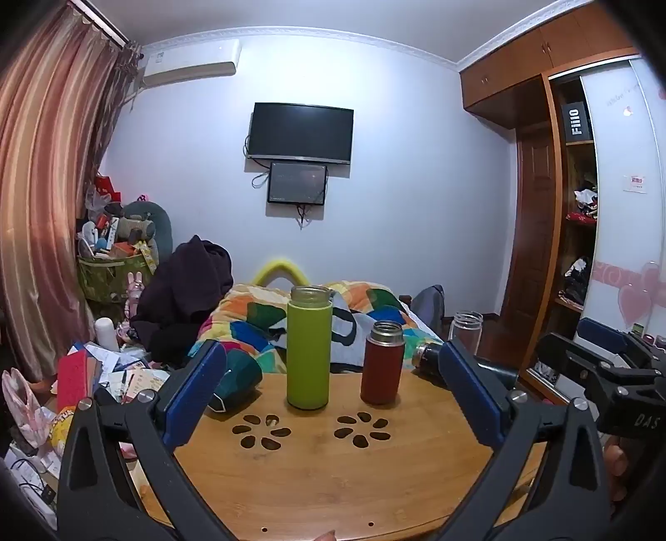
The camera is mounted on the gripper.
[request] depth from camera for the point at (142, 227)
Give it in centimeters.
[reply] 142.6cm.
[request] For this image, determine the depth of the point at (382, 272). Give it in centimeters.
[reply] 202.5cm.
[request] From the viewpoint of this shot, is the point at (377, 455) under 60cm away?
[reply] Yes.
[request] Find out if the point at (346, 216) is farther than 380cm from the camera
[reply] No.
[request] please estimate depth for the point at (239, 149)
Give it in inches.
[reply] 64.9in.
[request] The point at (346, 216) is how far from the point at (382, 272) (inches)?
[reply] 21.1in.
